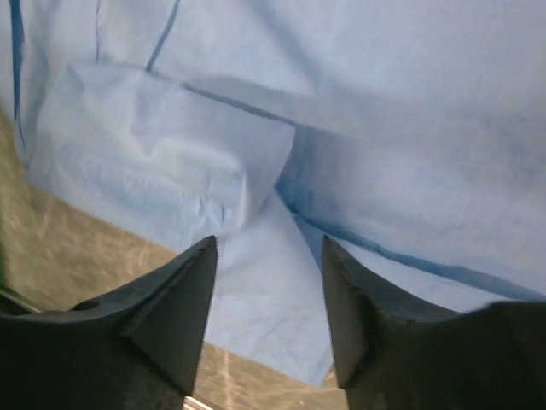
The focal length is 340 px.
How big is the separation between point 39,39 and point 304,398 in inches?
16.91

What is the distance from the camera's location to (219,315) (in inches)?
11.60

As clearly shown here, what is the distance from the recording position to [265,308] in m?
0.28

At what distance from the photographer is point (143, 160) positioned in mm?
312

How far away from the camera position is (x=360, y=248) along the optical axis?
27.1 cm

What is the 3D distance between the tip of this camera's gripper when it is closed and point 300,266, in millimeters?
122

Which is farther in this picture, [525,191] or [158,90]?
[158,90]

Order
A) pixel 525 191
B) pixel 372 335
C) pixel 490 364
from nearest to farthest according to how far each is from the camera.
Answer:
pixel 490 364 → pixel 372 335 → pixel 525 191

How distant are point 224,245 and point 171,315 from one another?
0.19 meters

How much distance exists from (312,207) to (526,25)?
18.0 cm

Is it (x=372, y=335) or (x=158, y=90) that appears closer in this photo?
(x=372, y=335)

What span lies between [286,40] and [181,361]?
0.22 m

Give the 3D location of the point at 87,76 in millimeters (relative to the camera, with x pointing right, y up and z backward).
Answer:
(-183, 120, -315)

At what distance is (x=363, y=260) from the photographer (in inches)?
10.74

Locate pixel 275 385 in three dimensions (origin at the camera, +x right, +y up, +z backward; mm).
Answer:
(-5, -197, -360)

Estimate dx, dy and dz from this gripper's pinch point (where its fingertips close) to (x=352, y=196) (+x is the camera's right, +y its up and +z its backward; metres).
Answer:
(0.062, 0.024, -0.113)

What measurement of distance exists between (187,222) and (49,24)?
214mm

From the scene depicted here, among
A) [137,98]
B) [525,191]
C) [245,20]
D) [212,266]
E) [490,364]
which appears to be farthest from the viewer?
[137,98]

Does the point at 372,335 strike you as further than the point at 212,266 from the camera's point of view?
No

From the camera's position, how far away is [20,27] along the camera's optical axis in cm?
29.4

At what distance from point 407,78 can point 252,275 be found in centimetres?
18.7

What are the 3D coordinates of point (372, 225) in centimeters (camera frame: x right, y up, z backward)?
(7.3, -1.8, -26.5)

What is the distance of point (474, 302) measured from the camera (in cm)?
25.4

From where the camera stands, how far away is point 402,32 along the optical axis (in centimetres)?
21.7

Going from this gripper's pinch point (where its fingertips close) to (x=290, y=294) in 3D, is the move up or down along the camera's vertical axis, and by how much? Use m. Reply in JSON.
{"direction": "down", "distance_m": 0.055}

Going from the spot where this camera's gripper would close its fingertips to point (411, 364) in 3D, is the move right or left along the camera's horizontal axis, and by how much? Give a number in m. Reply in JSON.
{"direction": "right", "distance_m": 0.027}

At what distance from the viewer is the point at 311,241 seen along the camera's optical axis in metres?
0.28
